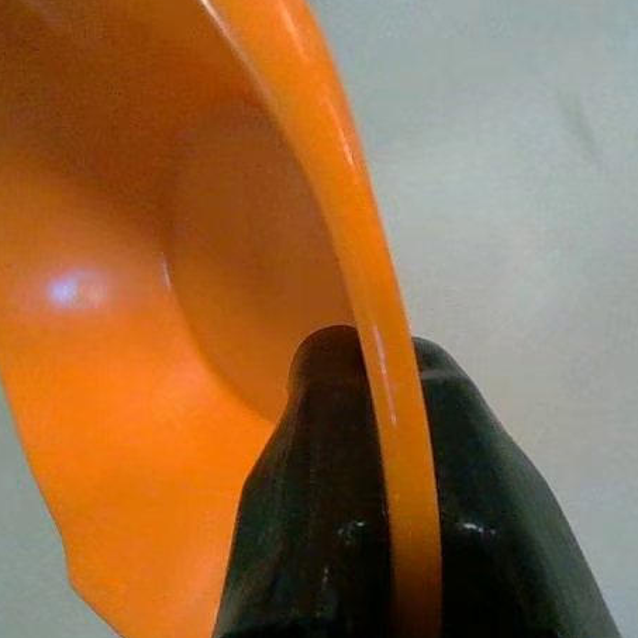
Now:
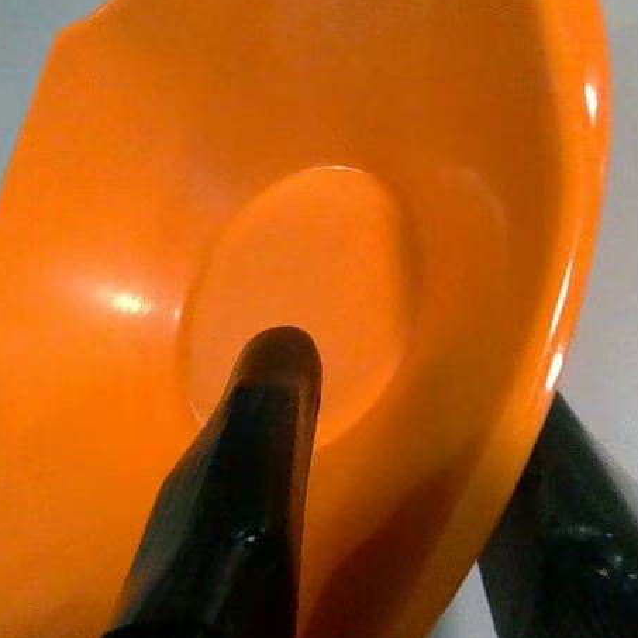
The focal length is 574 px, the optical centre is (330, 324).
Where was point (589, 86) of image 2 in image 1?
moved
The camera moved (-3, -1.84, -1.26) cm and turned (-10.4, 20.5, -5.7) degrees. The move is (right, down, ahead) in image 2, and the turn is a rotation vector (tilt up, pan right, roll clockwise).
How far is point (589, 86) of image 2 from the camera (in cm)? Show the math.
In image 1: it moved, so can't triangulate
Depth by eye ≈ 6.1 cm
